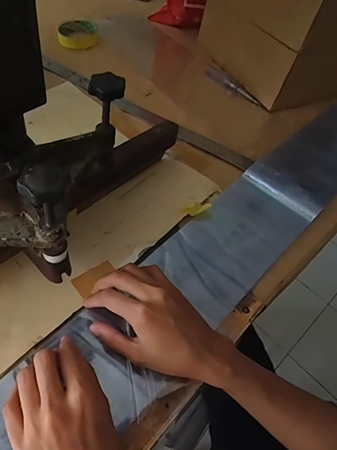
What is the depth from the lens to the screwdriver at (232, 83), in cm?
62.7
